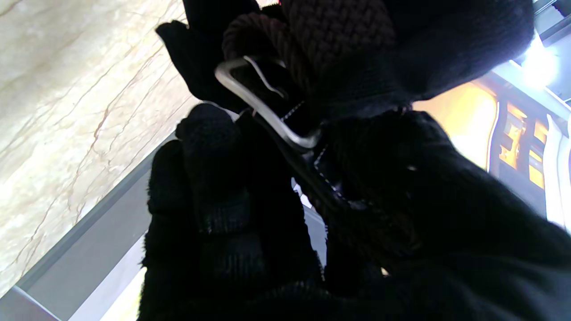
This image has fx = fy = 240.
pixel (x=317, y=244) distance from lens ... 41.4 cm
farther from viewpoint pixel (x=18, y=67) vs pixel (x=378, y=58) ... pixel (x=18, y=67)
farther from lens, pixel (x=140, y=96) or pixel (x=395, y=69) ... pixel (x=140, y=96)
pixel (x=36, y=213) depth (from camera) ... 25.9 cm
sensor-to-pixel (x=126, y=84) distance ... 25.4 cm
